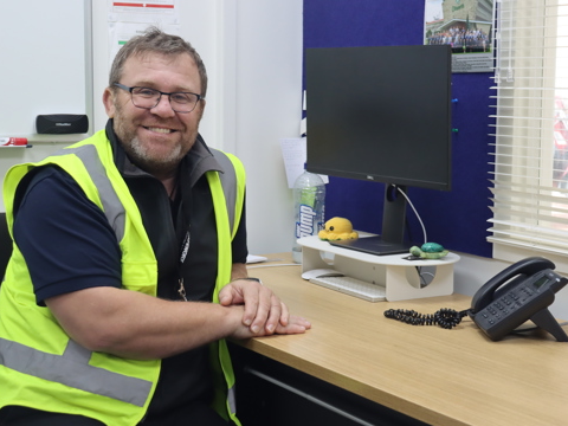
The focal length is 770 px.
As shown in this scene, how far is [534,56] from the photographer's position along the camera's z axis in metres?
2.03

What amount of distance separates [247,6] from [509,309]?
60.0 inches

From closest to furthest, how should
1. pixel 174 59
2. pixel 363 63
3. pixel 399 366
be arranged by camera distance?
pixel 399 366 → pixel 174 59 → pixel 363 63

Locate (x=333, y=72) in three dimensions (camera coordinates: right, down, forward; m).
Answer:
(0.15, -0.42, 2.29)

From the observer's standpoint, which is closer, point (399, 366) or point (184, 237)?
point (399, 366)

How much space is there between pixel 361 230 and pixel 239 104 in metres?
0.62

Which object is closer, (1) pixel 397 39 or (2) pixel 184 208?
(2) pixel 184 208

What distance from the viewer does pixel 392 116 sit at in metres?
2.13

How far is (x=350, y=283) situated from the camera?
217 centimetres

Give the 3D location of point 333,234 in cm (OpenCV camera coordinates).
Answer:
(14, 6, 227)

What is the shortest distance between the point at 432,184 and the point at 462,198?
25 cm

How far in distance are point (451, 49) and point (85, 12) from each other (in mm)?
1178

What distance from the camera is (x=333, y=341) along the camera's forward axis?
168 centimetres

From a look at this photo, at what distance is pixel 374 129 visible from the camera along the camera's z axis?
7.18 feet

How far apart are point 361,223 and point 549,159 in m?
0.76

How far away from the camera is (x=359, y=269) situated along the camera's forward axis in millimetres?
2209

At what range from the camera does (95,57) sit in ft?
8.28

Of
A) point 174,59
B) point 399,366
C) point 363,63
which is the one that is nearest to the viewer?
point 399,366

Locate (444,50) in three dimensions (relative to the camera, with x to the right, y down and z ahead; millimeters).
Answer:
(410, -416, 1972)

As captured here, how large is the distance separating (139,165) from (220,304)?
0.38 m

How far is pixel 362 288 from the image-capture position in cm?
211

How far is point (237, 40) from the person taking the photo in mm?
2712
